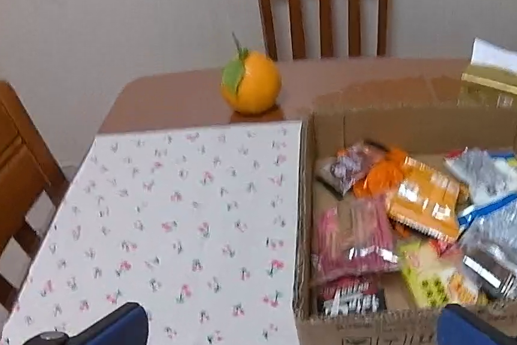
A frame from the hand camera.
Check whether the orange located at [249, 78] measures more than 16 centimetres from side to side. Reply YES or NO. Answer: NO
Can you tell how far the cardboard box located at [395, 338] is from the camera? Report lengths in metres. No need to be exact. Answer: I'd estimate 0.29 metres.
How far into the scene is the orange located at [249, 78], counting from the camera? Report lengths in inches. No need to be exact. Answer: Looks like 22 inches.
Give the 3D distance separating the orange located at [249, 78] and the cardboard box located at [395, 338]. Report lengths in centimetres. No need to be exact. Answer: That's roughly 38 centimetres.
